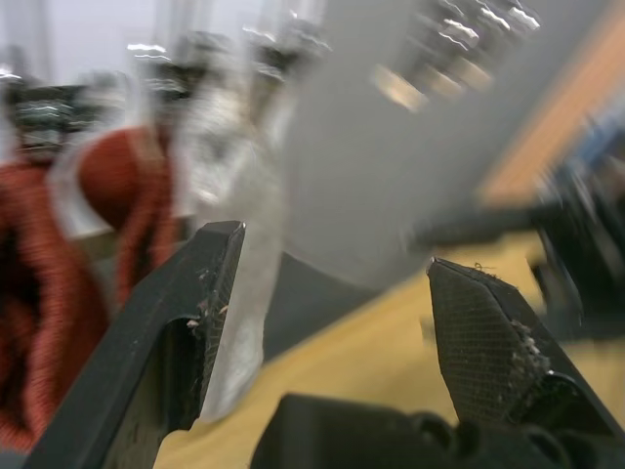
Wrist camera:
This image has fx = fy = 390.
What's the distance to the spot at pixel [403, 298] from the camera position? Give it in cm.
36.2 cm
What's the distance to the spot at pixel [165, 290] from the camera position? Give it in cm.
6.7 cm
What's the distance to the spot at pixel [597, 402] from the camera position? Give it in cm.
6.1 cm
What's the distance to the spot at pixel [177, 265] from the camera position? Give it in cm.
7.5 cm
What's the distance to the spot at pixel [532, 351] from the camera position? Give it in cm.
6.5 cm
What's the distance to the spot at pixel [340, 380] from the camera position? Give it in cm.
29.6 cm
